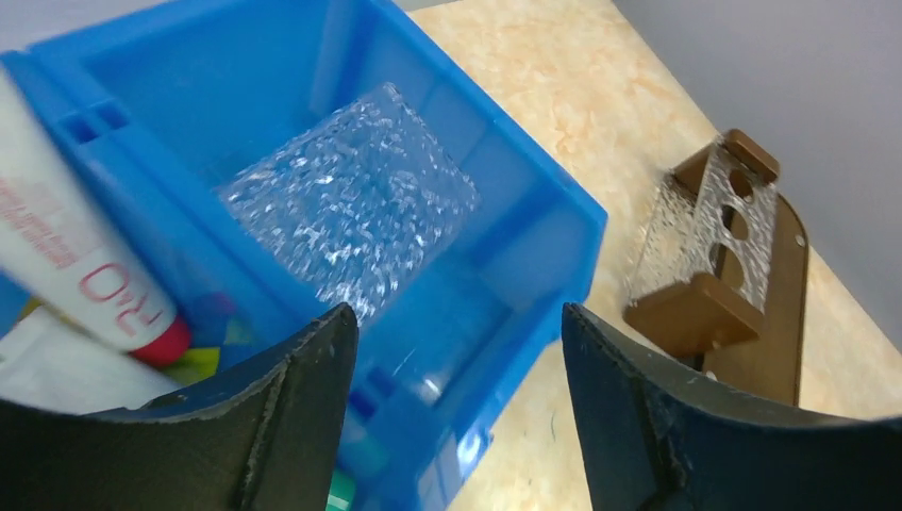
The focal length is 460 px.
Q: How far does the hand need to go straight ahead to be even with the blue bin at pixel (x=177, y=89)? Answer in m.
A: 0.115
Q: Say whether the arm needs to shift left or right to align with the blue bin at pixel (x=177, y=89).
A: left
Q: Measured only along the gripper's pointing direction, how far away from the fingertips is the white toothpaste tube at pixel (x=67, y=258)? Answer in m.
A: 0.027
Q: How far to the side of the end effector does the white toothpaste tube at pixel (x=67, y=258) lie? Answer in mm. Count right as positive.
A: -146
